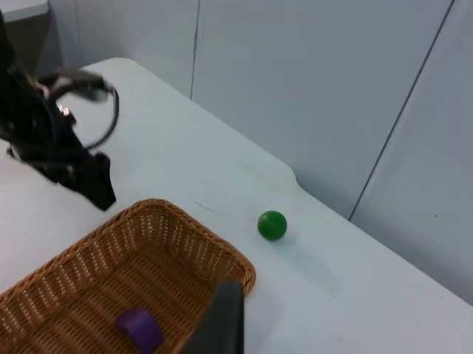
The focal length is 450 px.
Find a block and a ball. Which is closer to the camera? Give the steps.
Block: pixel (139, 328), depth ~ 51.4 cm
Ball: pixel (271, 225), depth ~ 66.8 cm
Compare the depths: 51.4 < 66.8
Closer to the camera: block
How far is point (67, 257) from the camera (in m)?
0.540
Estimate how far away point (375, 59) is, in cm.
62.3
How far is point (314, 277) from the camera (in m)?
0.648
